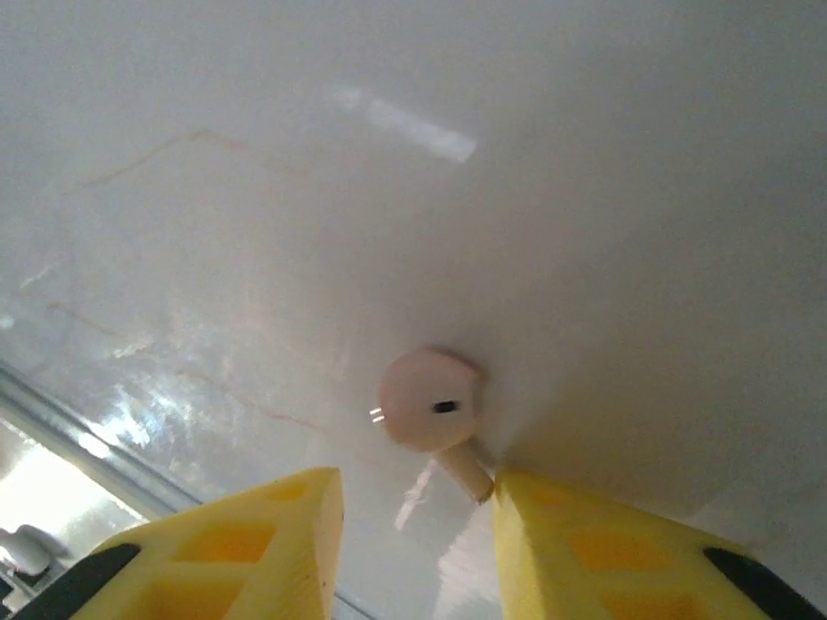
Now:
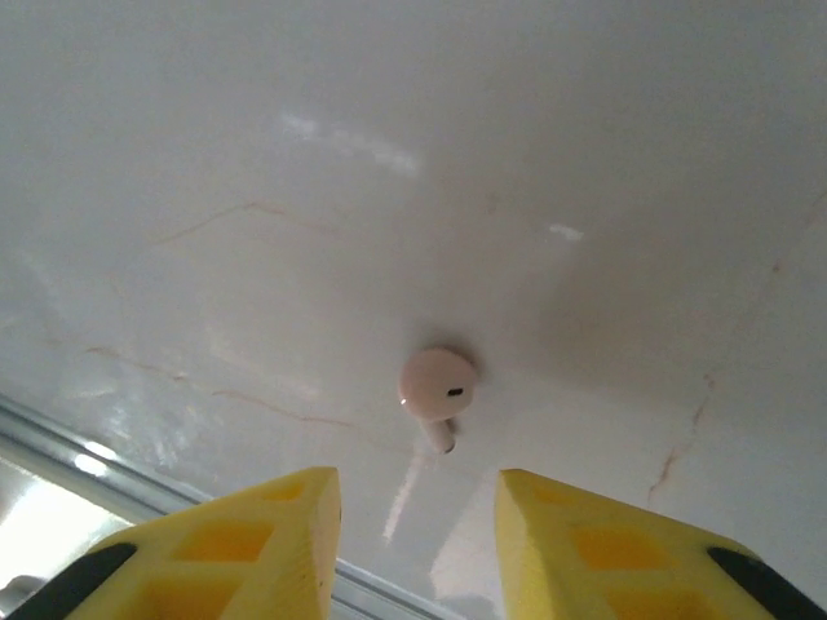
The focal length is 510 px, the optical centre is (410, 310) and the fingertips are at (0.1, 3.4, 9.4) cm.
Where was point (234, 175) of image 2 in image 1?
[175, 88]
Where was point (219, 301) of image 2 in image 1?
[174, 262]
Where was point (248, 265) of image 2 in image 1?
[203, 218]
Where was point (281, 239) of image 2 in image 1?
[238, 186]
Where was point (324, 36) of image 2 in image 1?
out of view
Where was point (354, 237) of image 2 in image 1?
[328, 189]
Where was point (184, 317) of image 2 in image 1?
[138, 278]
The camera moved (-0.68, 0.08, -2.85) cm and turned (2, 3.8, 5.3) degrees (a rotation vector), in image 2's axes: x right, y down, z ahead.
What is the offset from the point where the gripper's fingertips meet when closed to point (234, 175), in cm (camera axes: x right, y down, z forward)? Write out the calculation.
Match in image 1: (175, 88)
Lens distortion: small
Without the rotation = (175, 88) rotated by (-2, -3.8, -5.3) degrees = (117, 126)
Parallax in x = 117 - 234 = -117 px
Pixels from centre = 117 - 410 = -293 px
Depth = (focal length * move right - pixels from centre * move ahead) / parallax = (510 * (-0.68) - (-293) * (-2.85)) / (-117) = (-346.8 - 835.05) / (-117) = -1181.85 / (-117) = 10.1 cm
Right of the camera = (x - centre x) * depth / focal length = (234 - 410) * 10.1 / 510 = -3.5 cm
Down from the camera = (y - centre y) * depth / focal length = (175 - 310) * 10.1 / 510 = -2.7 cm
Offset = (right, down, depth) - fingertips = (-3.5, -2.7, 10.1) - (0.1, 3.4, 9.4) = (-3.6, -6.1, 0.7) cm
Is that point where the fingertips would close? no
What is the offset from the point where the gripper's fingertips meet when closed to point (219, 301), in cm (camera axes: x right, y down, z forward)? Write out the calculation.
Match in image 1: (174, 262)
Lens distortion: small
Without the rotation = (174, 262) rotated by (-2, -3.8, -5.3) degrees = (129, 303)
Parallax in x = 129 - 219 = -90 px
Pixels from centre = 129 - 410 = -281 px
Depth = (focal length * move right - pixels from centre * move ahead) / parallax = (510 * (-0.68) - (-281) * (-2.85)) / (-90) = (-346.8 - 800.85) / (-90) = -1147.65 / (-90) = 12.8 cm
Right of the camera = (x - centre x) * depth / focal length = (219 - 410) * 12.8 / 510 = -4.8 cm
Down from the camera = (y - centre y) * depth / focal length = (301 - 310) * 12.8 / 510 = -0.2 cm
Offset = (right, down, depth) - fingertips = (-4.8, -0.2, 12.8) - (0.1, 3.4, 9.4) = (-4.9, -3.6, 3.4) cm
Is that point where the fingertips would close? no
